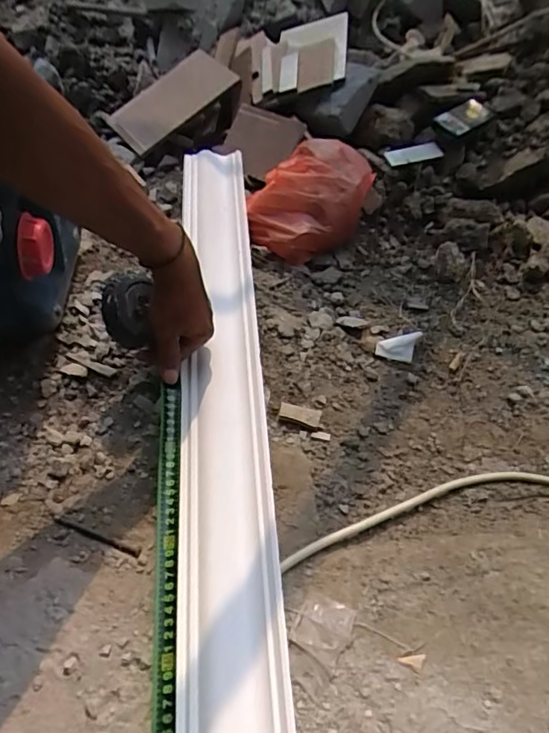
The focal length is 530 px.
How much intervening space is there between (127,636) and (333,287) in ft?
1.679

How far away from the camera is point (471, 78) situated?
96.0 centimetres

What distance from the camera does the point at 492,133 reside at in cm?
89.1

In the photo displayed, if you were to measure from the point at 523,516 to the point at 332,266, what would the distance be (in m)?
0.421

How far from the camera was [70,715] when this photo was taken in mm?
431

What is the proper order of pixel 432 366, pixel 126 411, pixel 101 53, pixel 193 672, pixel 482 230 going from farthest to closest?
1. pixel 101 53
2. pixel 482 230
3. pixel 432 366
4. pixel 126 411
5. pixel 193 672

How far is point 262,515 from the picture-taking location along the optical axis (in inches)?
20.58

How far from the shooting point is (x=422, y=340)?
71.9 cm

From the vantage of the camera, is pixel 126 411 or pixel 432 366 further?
pixel 432 366

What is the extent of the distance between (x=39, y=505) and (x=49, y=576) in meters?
0.080

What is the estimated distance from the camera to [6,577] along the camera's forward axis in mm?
494

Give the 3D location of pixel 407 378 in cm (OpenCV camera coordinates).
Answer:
(17.3, 1.6, 69.5)

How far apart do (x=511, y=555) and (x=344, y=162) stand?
1.840ft

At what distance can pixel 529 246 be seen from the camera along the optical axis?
2.749 ft

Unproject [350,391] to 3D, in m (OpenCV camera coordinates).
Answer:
(0.097, 0.032, 0.678)

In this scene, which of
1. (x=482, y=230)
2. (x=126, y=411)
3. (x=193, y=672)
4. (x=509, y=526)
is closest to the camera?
(x=193, y=672)

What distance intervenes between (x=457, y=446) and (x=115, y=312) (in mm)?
427

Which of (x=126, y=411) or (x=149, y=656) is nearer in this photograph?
(x=149, y=656)

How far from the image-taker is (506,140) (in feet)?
2.951

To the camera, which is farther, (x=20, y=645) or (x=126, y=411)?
(x=126, y=411)

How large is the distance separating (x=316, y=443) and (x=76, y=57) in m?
0.853

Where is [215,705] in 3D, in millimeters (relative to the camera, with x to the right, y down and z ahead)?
(-48, 275, 434)

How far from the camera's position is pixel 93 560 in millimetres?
509
